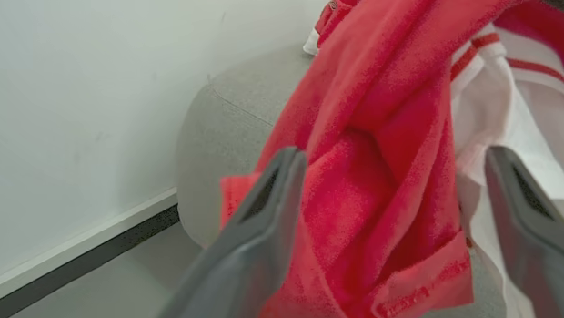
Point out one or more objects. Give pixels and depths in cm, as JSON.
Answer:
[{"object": "seat", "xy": [226, 97], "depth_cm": 58.2}]

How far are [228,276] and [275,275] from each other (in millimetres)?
15

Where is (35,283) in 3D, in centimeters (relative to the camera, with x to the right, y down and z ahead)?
(-32.9, 16.8, 69.4)

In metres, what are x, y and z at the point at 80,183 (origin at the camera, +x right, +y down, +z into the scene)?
(-0.270, 0.032, 0.684)

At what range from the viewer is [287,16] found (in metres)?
0.826

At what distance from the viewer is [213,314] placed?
2.89 inches

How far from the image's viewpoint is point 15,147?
59.6cm

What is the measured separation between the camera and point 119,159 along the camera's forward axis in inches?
28.06

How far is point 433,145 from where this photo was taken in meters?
0.118

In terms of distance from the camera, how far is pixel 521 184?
8.2cm

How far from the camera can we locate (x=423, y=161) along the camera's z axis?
0.119 meters

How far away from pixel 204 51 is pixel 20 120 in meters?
0.262

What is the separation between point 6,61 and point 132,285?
37.2cm

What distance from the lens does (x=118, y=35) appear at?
0.620 metres

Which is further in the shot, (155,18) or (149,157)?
(149,157)

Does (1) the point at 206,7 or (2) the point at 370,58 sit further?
(1) the point at 206,7

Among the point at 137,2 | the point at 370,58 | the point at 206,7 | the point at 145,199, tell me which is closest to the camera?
the point at 370,58
